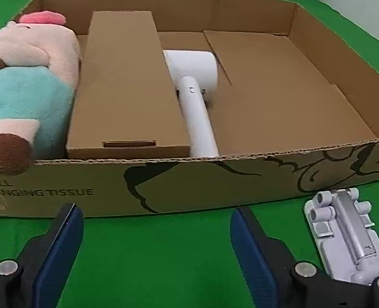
Of the white hair dryer near column 195, row 92 and the long brown carton near column 124, row 82, the camera is farther from the white hair dryer.
Relative to the camera, the wide cardboard box near column 250, row 177 sits at a depth of 0.198 metres.
In the comparison between the white plastic holder near column 345, row 240 and the plush pig near column 14, row 92, the closer to the camera is the plush pig.
Seen from the camera, the spot at pixel column 326, row 289 lies at a depth of 0.069 metres.
The vector from the white hair dryer near column 195, row 92 to the long brown carton near column 124, row 82 has a length of 0.075 metres.
The 3D distance between the wide cardboard box near column 250, row 177 and the plush pig near column 14, row 92 comes to 0.163 metres.
The range from the camera to the spot at pixel column 11, row 204 is 0.176 metres.
The estimated distance from the spot at pixel column 210, row 72 to the spot at pixel column 256, row 97 is 0.082 metres.
